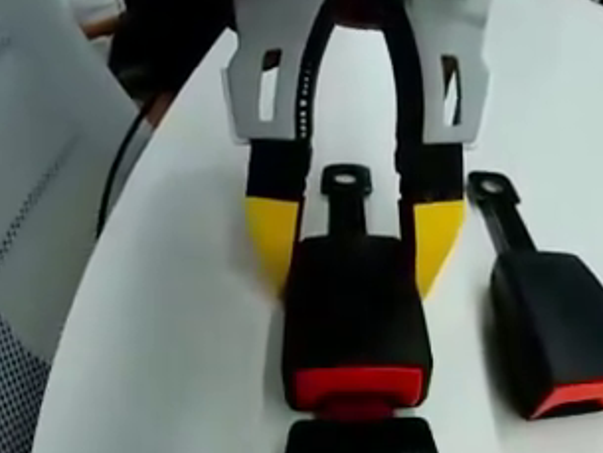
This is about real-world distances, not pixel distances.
- What distance is there between point [416, 133] and point [234, 325]? A rough figure will do.
- ~11 cm
- What is the Euclidean distance between point [594, 238] and point [125, 234]? A rough figure will do.
- ~28 cm
- i need the depth for point [416, 133]
A rough figure will do.
- ~16 cm
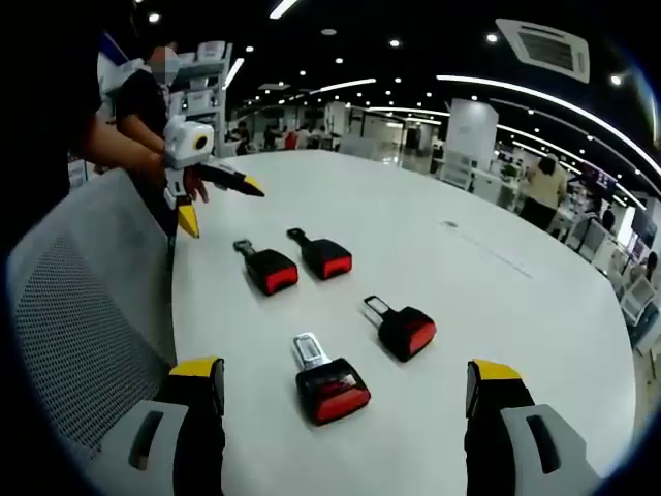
- What distance is there between point [397, 376] and point [507, 181]? A rough figure will do.
- ~356 cm
- What is the Euclidean distance between point [495, 226] and point [403, 162]? A rough figure will do.
- ~530 cm
- i need the depth for point [397, 376]
A rough figure will do.
- ~18 cm
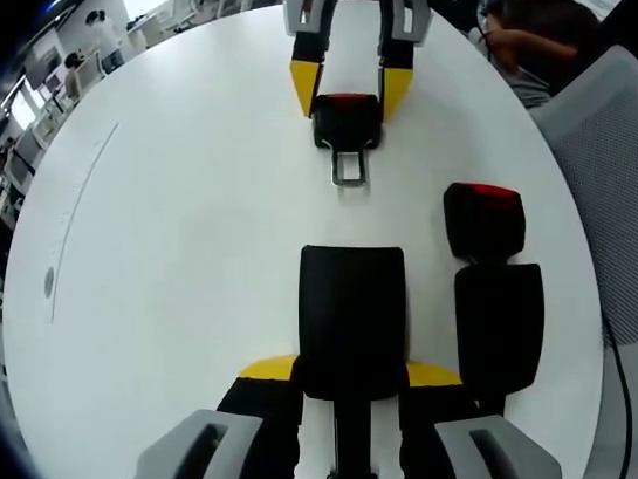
- What distance is there between point [427, 86] and point [429, 123]? A rough figure will do.
- ~7 cm
- What is the Euclidean distance between point [156, 358] and point [507, 116]? A rough figure will do.
- ~39 cm
- i need the depth for point [493, 98]
A rough figure will do.
- ~20 cm
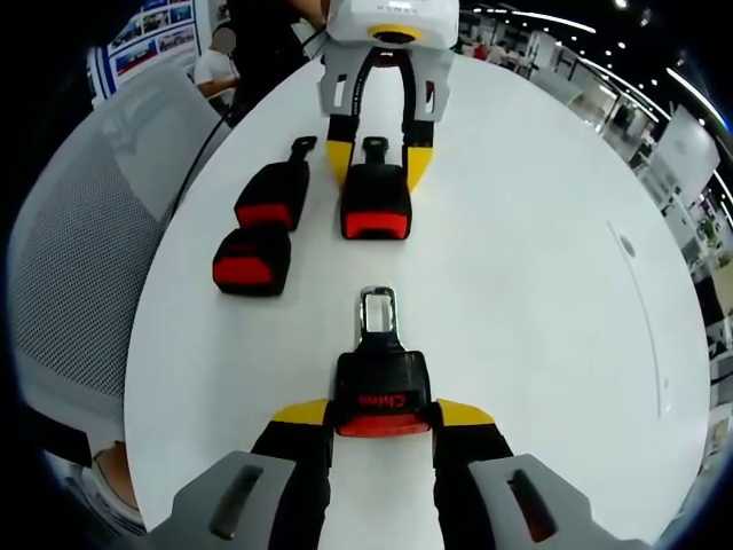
- What distance is there between point [326, 95] and point [347, 316]? A rough figure will do.
- ~17 cm
- What is the Euclidean distance between point [261, 122] and point [272, 364]? A rough figure will do.
- ~36 cm
- i need the depth for point [457, 295]
A rough figure will do.
- ~17 cm
